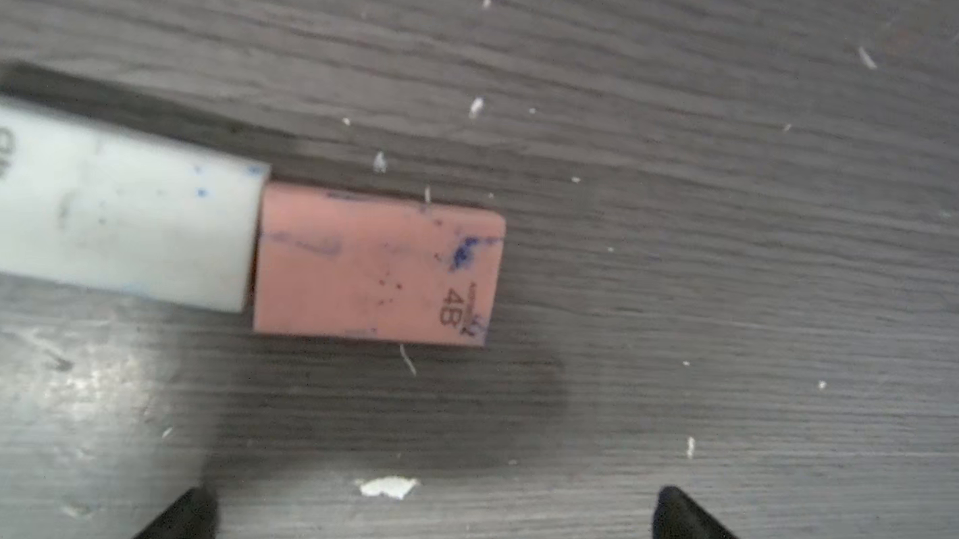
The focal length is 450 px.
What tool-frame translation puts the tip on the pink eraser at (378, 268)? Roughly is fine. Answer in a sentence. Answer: The TCP reaches the pink eraser at (378, 268) after a tool-frame translation of 1 cm to the left, 5 cm up and 1 cm forward.
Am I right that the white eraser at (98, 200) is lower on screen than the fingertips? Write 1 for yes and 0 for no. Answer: 0.
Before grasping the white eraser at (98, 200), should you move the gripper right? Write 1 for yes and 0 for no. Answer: 0
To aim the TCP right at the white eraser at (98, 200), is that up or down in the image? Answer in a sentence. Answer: In this camera frame, the fingers aim at the white eraser at (98, 200) once they move up.
